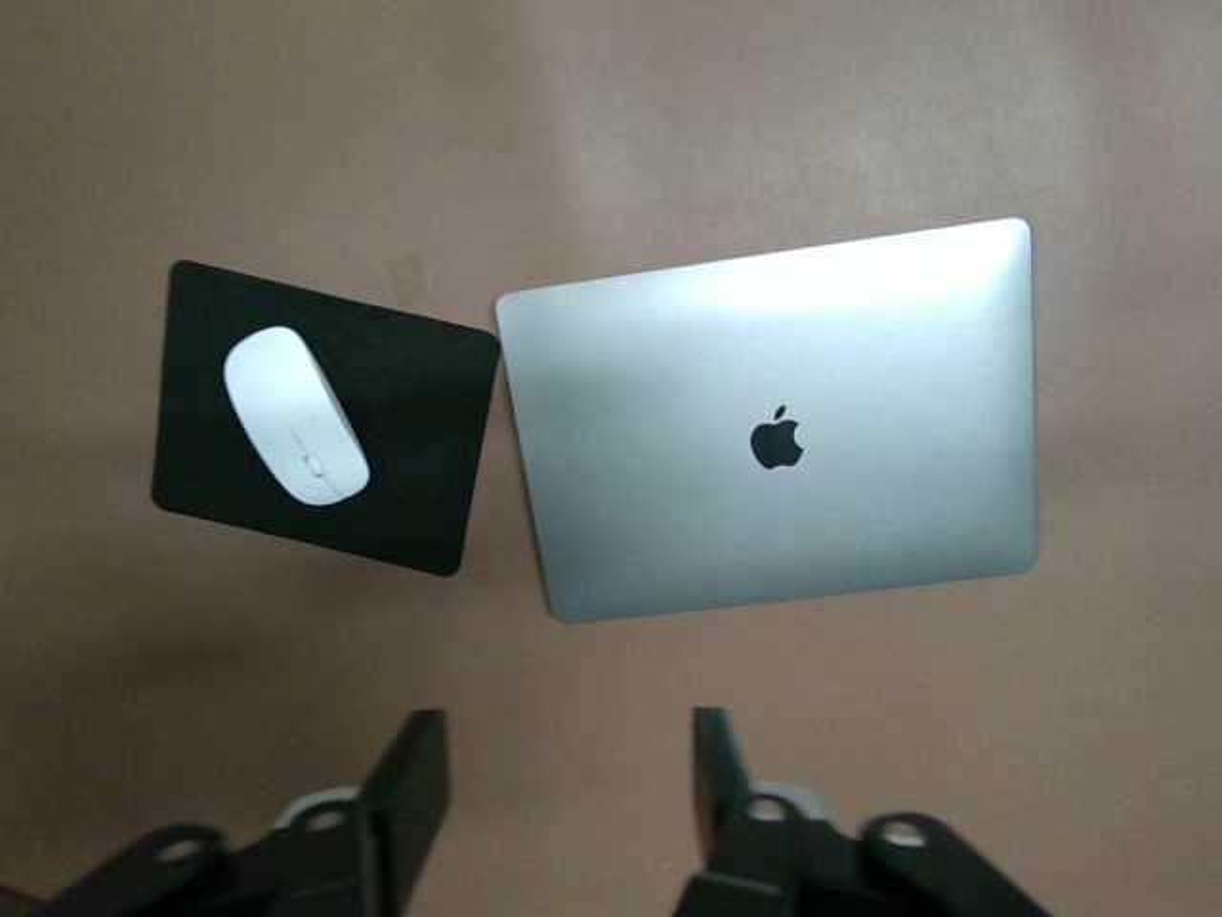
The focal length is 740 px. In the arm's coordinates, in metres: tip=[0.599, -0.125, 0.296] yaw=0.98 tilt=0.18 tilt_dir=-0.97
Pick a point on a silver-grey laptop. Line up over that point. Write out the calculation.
Silver-grey laptop: pixel (787, 425)
Where the gripper would land: (632, 445)
Offset right in the image ≈ 0.092 m
Offset up in the image ≈ 0.012 m
Image right, in the arm's axes = (cos(yaw), sin(yaw)) = (cos(0.98), sin(0.98)) = (0.557, 0.830)
Image up, in the arm's axes = (-sin(yaw), cos(yaw)) = (-0.830, 0.557)
Move = offset right × image right + offset up × image up = 0.092 × (0.557, 0.830) + 0.012 × (-0.830, 0.557) = (0.041, 0.083) m
Target = tip + move = (0.599, -0.125) + (0.041, 0.083) = (0.640, -0.042) m
Distance to move = √(0.041² + 0.083²) = 0.093 m
Already lined up (within 0.02 m)? 0.093 ≥ 0.02, so no
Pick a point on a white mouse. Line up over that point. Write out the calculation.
White mouse: pixel (287, 405)
Where the gripper would land: (632, 445)
Offset right in the image ≈ -0.203 m
Offset up in the image ≈ 0.029 m
Image right, in the arm's axes = (cos(yaw), sin(yaw)) = (cos(0.98), sin(0.98)) = (0.557, 0.830)
Image up, in the arm's axes = (-sin(yaw), cos(yaw)) = (-0.830, 0.557)
Move = offset right × image right + offset up × image up = -0.203 × (0.557, 0.830) + 0.029 × (-0.830, 0.557) = (-0.137, -0.152) m
Target = tip + move = (0.599, -0.125) + (-0.137, -0.152) = (0.462, -0.277) m
Distance to move = √((-0.137)² + (-0.152)²) = 0.205 m
Already lined up (within 0.02 m)? 0.205 ≥ 0.02, so no
